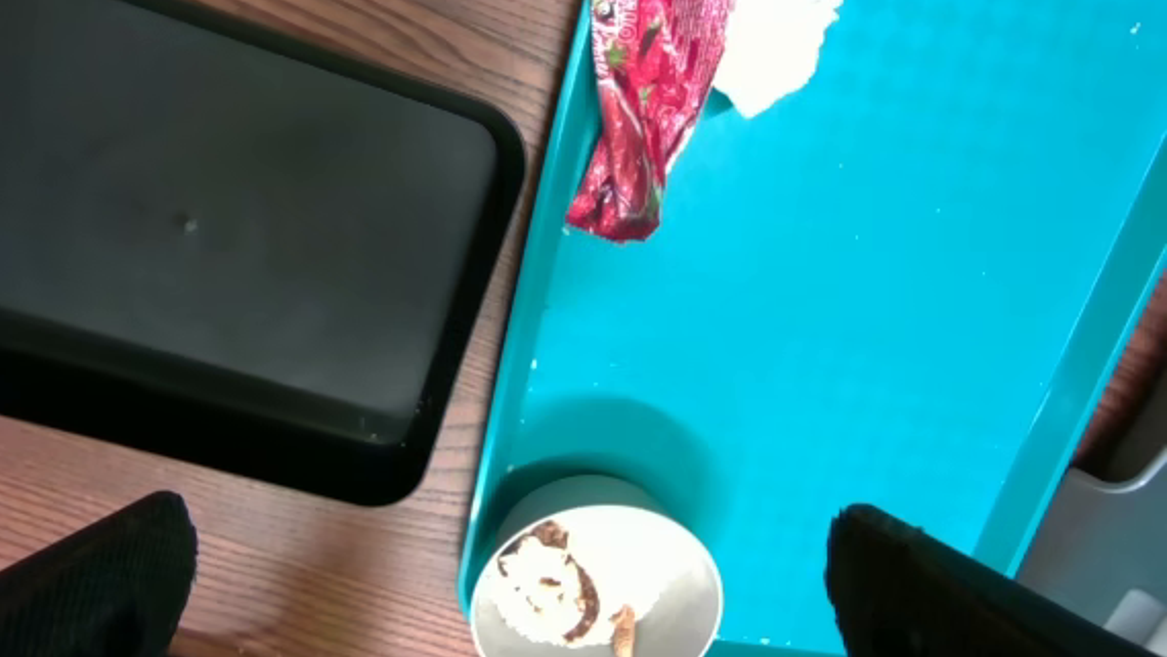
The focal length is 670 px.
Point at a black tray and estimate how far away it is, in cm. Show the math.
Pixel: (187, 209)
Opposite edges: (94, 435), (201, 8)
Size in the image = √((201 − 94)² + (435 − 8)²) = 440 px
Actual size ≈ 19.2 cm
Distance = focal length × actual size / size in the image = 670 × 19.2 / 440 = 29.2 cm
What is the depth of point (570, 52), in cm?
28.8
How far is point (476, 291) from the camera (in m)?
0.311
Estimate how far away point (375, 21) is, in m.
0.281
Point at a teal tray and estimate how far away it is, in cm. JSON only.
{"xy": [842, 346], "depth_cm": 33.5}
